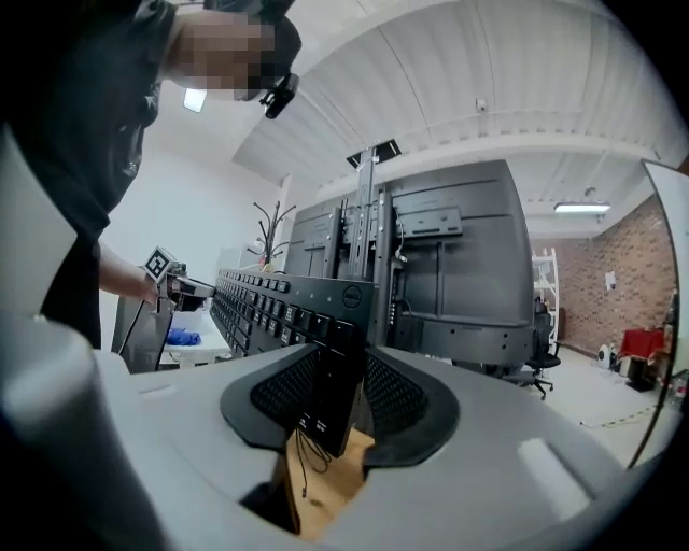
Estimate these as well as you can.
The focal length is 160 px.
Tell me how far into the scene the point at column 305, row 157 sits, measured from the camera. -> 201.0 centimetres
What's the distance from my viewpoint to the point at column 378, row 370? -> 8.3 centimetres
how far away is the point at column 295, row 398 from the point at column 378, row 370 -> 5.1 centimetres
